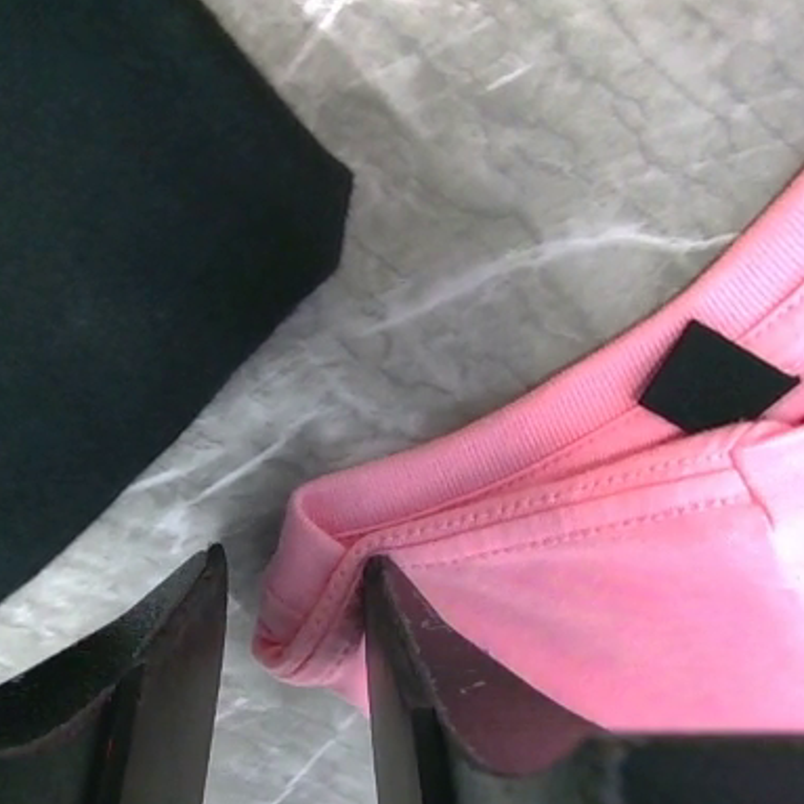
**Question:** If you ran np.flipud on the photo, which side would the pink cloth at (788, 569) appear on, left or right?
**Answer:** right

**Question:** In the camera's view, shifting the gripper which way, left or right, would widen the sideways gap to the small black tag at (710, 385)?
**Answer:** left

